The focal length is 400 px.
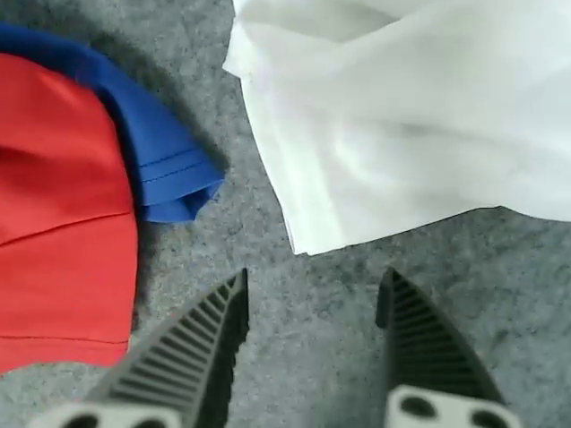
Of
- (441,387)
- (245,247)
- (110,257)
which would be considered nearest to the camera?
(441,387)

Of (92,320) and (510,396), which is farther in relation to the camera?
(510,396)

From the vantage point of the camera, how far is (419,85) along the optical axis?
0.193m

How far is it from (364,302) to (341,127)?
0.322ft

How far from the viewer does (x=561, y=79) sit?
7.59 inches

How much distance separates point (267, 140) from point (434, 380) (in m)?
0.142

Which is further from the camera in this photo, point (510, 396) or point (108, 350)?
point (510, 396)

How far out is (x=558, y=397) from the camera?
0.854 ft

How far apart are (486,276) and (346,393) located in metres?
0.107

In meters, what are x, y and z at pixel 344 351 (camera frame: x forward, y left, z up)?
(0.237, -0.035, -0.080)

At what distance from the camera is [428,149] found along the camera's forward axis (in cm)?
20.3

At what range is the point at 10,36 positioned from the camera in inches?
6.16

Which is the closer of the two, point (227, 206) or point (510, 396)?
point (227, 206)

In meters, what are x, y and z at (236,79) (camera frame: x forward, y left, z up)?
(0.189, 0.023, 0.063)

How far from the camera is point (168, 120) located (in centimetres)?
17.7

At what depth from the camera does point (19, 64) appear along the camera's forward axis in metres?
0.145

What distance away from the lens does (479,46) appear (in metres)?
0.187

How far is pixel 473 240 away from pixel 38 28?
0.777ft

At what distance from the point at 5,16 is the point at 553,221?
0.937 ft

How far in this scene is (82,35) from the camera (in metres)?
0.181

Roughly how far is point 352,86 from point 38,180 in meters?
0.138

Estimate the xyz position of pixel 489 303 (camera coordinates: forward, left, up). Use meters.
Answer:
(0.234, -0.118, -0.052)

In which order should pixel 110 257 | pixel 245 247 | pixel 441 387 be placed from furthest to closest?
pixel 245 247, pixel 110 257, pixel 441 387
